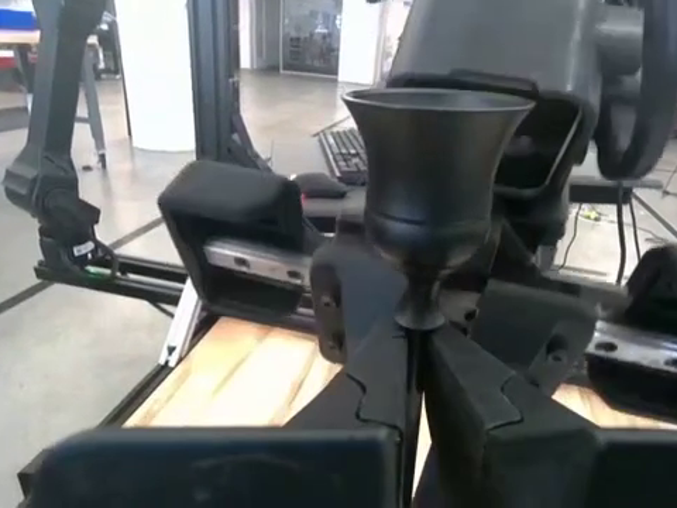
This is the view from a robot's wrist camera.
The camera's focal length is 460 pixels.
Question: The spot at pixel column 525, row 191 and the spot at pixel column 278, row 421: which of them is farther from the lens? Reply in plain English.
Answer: Measured from the camera, the farther of the spot at pixel column 525, row 191 and the spot at pixel column 278, row 421 is the spot at pixel column 278, row 421.

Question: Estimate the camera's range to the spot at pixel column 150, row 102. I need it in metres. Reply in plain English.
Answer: The camera sees the spot at pixel column 150, row 102 at a depth of 3.906 m.

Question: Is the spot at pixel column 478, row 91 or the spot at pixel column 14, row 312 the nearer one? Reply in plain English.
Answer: Of the spot at pixel column 14, row 312 and the spot at pixel column 478, row 91, the one nearer the lens is the spot at pixel column 478, row 91.

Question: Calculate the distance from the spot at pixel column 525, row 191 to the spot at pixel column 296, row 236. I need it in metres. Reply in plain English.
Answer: The 3D distance between the spot at pixel column 525, row 191 and the spot at pixel column 296, row 236 comes to 0.070 m.

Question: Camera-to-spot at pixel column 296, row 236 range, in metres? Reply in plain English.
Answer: The spot at pixel column 296, row 236 is at a depth of 0.146 m.

